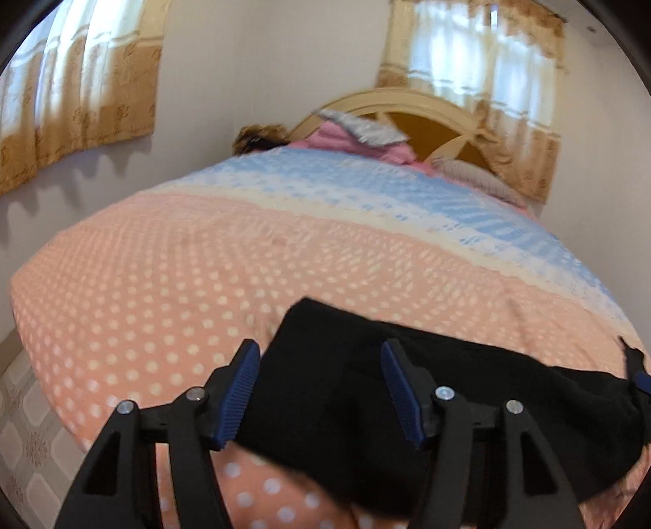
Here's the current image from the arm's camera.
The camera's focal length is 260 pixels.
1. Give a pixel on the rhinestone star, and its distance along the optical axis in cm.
I don't see the rhinestone star anywhere in the frame.
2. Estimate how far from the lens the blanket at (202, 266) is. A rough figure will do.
~24 cm
